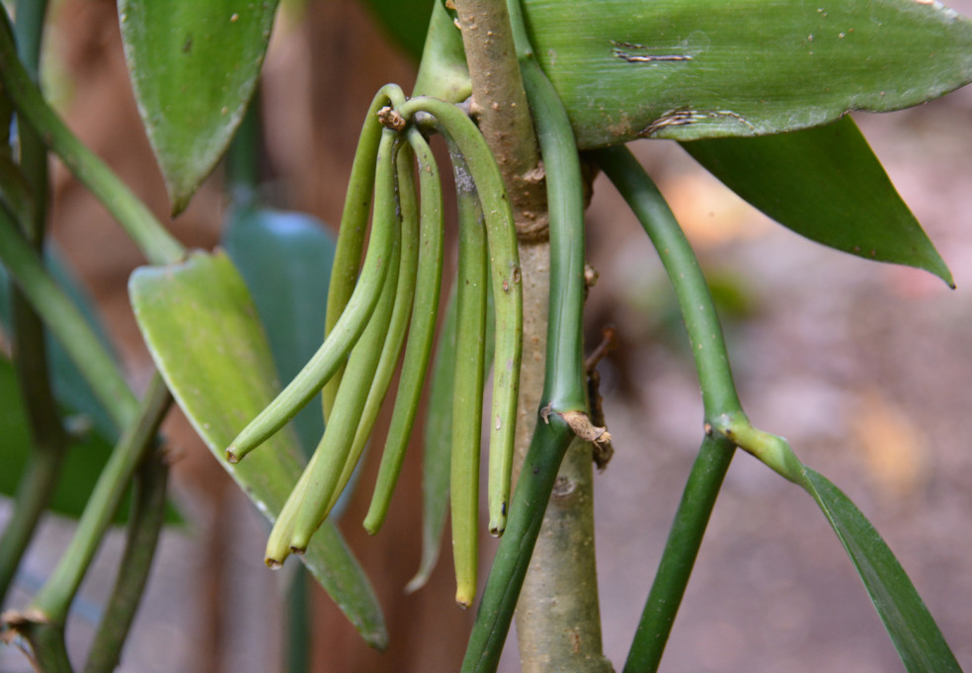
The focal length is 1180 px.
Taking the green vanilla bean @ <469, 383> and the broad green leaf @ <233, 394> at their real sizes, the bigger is the broad green leaf.
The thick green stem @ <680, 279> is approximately 10 millimeters in width.
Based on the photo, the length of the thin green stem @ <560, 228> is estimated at 131 millimeters.
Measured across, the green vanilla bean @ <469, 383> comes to 9 millimeters.
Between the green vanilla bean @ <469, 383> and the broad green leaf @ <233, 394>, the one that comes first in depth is the green vanilla bean.
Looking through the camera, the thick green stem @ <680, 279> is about 391 millimeters away.
